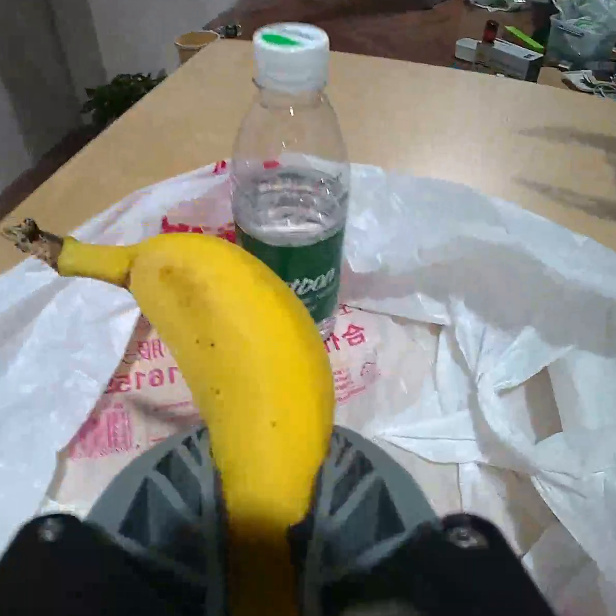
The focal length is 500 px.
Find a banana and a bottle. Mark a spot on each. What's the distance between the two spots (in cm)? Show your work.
Banana: pixel (242, 340), depth ≈ 11.7 cm
Bottle: pixel (288, 158), depth ≈ 22.1 cm
Difference in the image plane ≈ 7.1 cm
Depth difference = 22.1 - 11.7 = 10.4 cm
Distance = √(difference in the image plane² + depth difference²) = √(7.1² + 10.4²) = 12.6 cm
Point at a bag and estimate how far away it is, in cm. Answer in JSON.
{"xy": [555, 397], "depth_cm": 23.9}
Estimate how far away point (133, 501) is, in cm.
9.0
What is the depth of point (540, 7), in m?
3.150
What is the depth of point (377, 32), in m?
2.886
